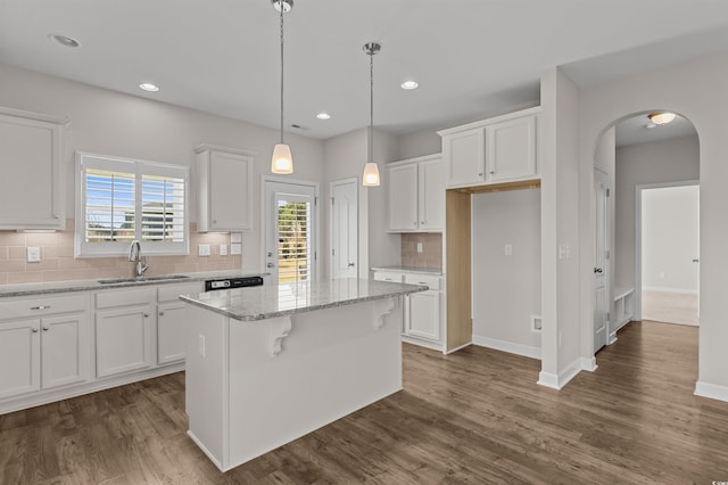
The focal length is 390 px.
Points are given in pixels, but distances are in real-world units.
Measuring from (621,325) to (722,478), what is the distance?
157 inches

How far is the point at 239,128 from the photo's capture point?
195 inches

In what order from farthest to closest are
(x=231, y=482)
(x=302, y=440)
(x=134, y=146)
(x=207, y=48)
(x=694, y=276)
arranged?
1. (x=694, y=276)
2. (x=134, y=146)
3. (x=207, y=48)
4. (x=302, y=440)
5. (x=231, y=482)

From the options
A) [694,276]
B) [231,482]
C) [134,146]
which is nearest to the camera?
[231,482]

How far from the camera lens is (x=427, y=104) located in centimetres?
442

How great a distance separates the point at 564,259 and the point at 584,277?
0.48 meters

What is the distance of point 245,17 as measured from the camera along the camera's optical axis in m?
2.67

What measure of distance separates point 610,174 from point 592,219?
1.62m

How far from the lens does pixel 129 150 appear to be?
13.3ft

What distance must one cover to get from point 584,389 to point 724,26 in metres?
3.03

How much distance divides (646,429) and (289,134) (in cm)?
503

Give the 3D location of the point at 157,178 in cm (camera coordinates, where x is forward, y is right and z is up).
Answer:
(421, -225, 70)

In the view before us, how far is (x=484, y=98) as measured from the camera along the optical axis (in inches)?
167

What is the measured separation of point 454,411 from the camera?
3.05m

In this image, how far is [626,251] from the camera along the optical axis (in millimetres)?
6223

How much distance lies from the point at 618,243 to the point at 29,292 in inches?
298

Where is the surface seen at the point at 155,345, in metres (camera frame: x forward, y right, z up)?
(3.75, -2.03, -1.00)

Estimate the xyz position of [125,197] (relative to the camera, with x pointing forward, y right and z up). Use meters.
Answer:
(3.99, -2.47, 0.46)

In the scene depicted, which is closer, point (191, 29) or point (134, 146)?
point (191, 29)

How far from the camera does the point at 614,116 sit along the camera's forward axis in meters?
3.76

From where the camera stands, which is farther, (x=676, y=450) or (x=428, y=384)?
(x=428, y=384)

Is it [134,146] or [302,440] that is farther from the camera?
[134,146]

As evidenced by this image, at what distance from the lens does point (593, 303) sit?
3957mm
